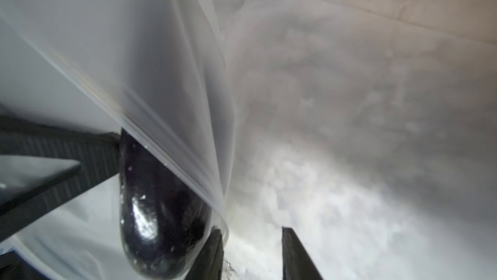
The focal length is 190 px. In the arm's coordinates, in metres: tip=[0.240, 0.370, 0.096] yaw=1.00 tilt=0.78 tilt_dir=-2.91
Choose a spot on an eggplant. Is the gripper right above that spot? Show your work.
Eggplant: pixel (151, 223)
Going straight down, the gripper lands at: (305, 200)
Gap right in the image: about -0.023 m
Gap up in the image: about 0.015 m, ignoring height (the point only appears below the landing spot because of the viewpoint)
Image right, in the arm's axes = (cos(yaw), sin(yaw)) = (cos(1.00), sin(1.00)) = (0.540, 0.841)
Image up, in the arm's axes = (-sin(yaw), cos(yaw)) = (-0.841, 0.540)
Move = gap right * image right + gap up * image up = -0.023 * (0.540, 0.841) + 0.015 * (-0.841, 0.540) = (-0.025, -0.011) m
Goal = tip + move = (0.240, 0.370) + (-0.025, -0.011) = (0.215, 0.359) m
Length of the move = sqrt((-0.025)^2 + (-0.011)^2) = 0.027 m
Lined up (within 0.02 m)? 0.027 >= 0.02, so no
